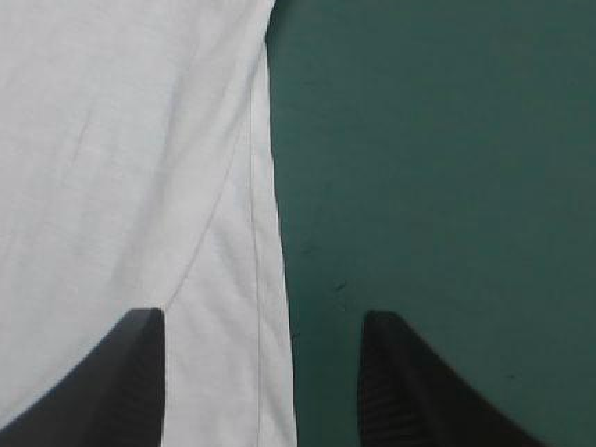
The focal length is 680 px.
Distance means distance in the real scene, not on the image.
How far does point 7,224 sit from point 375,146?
186 mm

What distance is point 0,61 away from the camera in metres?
0.33

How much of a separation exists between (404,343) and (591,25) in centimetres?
29.7

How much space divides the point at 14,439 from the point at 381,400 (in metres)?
0.05

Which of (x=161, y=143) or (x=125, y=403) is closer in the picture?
(x=125, y=403)

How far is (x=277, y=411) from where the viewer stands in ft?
1.07

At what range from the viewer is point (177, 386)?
1.075ft

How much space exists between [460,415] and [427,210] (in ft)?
0.83

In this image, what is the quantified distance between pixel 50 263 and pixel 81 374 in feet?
0.83

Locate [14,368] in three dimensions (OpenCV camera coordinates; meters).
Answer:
(-0.135, 0.069, 0.327)

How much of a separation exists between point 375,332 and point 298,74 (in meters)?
0.25

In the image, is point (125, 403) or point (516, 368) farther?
point (516, 368)

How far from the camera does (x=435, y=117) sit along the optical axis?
343 mm

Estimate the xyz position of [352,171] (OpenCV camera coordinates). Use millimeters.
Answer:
(27, -26, 339)

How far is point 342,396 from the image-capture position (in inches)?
12.99

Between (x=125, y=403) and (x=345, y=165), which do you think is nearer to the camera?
(x=125, y=403)

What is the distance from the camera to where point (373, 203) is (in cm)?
33.7

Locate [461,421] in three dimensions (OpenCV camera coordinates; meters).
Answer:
(0.020, 0.024, 0.087)

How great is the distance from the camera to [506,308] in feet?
1.09

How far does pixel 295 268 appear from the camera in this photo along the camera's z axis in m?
0.33

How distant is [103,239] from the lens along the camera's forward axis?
0.33 meters
